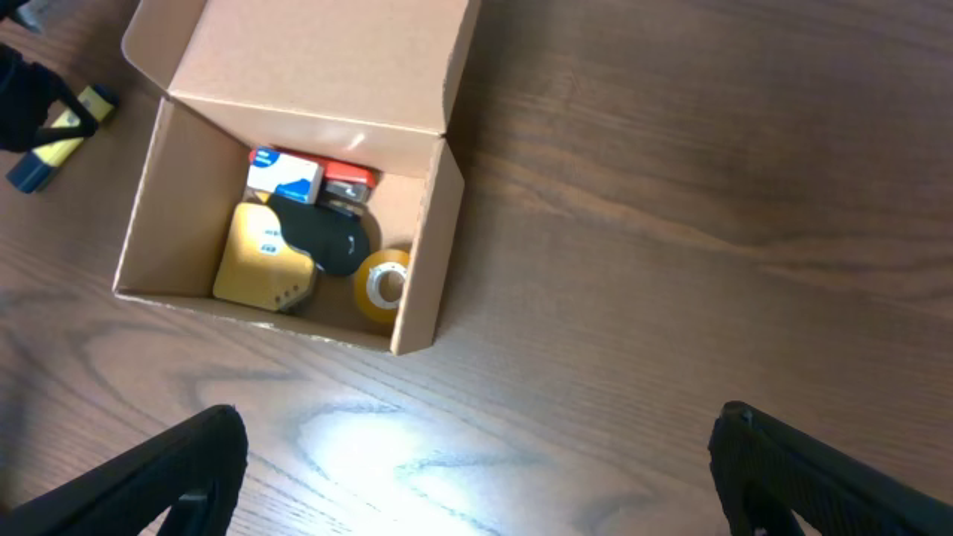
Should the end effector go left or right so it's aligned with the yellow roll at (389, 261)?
left
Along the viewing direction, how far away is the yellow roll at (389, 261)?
14.4 inches
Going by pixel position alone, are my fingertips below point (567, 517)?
no
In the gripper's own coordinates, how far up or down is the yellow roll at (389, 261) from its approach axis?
3.1 inches down
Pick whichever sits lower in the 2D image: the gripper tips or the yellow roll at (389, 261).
the gripper tips
